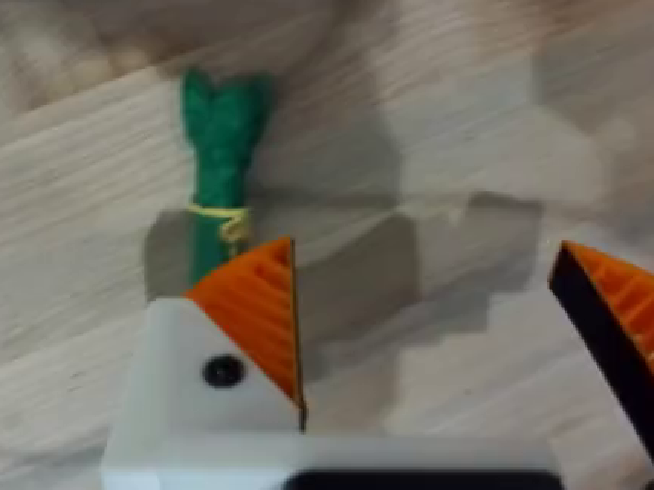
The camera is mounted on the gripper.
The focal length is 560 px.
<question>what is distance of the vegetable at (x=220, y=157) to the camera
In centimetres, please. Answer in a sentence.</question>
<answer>The z-distance from the camera to the vegetable at (x=220, y=157) is 20.4 cm.</answer>
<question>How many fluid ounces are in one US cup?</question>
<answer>8 fluid ounces</answer>
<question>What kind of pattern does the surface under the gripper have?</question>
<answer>The surface has a pale, streaky wood-grain pattern.</answer>
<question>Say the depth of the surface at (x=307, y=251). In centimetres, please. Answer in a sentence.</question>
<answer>The camera sees the surface at (x=307, y=251) at a depth of 24.8 cm.</answer>
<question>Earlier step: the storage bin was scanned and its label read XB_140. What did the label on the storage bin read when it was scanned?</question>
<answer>The storage bin's label read XB_140.</answer>
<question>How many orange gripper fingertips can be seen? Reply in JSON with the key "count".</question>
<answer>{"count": 2}</answer>
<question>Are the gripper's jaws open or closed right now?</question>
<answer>The gripper is open, with a wide gap between its jaws.</answer>
